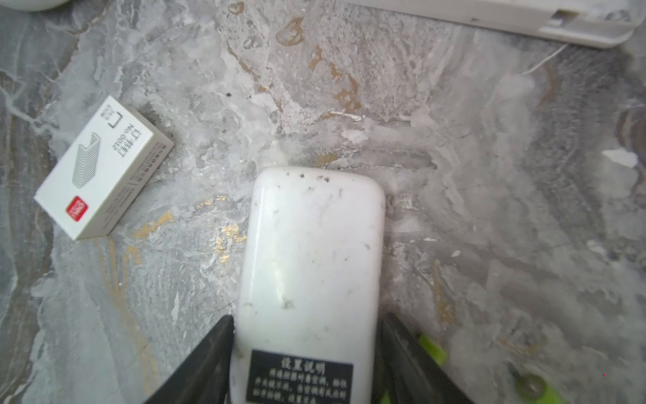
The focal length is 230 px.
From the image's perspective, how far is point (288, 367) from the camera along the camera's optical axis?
81mm

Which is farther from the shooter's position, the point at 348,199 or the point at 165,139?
the point at 165,139

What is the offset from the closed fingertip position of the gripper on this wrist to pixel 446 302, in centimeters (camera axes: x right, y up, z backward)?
(6.1, 0.9, -0.1)

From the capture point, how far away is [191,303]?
0.351ft

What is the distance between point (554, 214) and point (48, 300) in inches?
9.49

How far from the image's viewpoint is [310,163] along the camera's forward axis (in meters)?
0.11

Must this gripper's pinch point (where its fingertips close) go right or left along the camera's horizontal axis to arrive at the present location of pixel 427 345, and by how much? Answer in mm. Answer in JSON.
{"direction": "right", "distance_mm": 51}

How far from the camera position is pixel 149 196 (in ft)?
0.38

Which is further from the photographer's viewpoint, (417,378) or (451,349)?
(451,349)

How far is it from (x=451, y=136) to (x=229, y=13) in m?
0.13

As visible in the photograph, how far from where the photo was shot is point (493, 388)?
3.59 inches

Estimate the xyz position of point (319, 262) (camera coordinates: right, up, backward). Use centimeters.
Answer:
(0.5, -2.3, -8.4)

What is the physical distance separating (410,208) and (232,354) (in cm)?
9.1

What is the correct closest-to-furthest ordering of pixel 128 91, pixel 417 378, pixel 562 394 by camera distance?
pixel 417 378
pixel 562 394
pixel 128 91

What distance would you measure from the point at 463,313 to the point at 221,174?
0.12 meters

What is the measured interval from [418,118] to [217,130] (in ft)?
0.32

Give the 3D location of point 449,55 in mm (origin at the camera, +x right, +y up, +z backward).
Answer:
(68, 63, -107)

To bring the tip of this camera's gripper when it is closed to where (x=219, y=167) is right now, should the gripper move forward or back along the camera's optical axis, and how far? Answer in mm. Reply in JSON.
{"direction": "forward", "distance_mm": 18}

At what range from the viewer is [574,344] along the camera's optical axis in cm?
9.0

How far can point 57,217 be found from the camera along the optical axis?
10.2 centimetres

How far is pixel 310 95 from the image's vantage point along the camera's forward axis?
112 mm

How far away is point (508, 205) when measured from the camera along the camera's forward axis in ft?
0.32

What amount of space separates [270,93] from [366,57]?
0.05 m

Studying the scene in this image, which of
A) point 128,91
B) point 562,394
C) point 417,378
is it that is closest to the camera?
point 417,378

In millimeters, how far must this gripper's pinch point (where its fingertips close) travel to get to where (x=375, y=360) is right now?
33

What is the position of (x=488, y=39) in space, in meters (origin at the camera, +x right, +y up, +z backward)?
(0.086, 0.070, -0.106)
